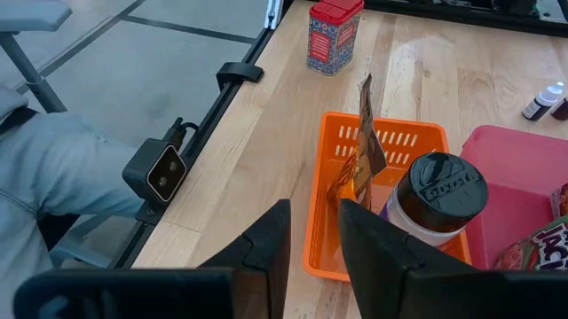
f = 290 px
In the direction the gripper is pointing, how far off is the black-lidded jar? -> It's 1.6 in.
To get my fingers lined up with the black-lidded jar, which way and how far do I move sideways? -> 2.7 in right to line up with the black-lidded jar.
